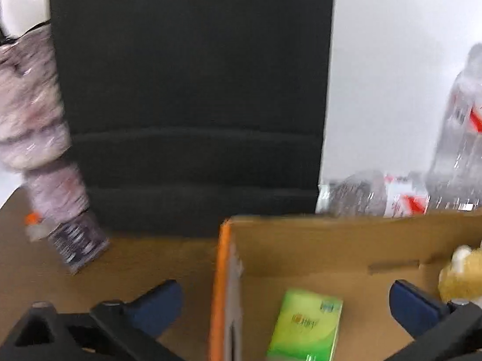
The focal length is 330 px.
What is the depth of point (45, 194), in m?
0.316
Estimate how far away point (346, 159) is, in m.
0.422
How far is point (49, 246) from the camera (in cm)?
31.6
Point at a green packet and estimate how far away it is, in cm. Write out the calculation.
Position in the image: (304, 340)
Edges: (275, 325), (336, 339)
Size in the image = √((336 - 275)² + (339 - 325)²) = 63 px
Actual size ≈ 4.8 cm
Distance from the camera = focal length · actual size / size in the image = 330 · 4.8 / 63 = 25.1 cm
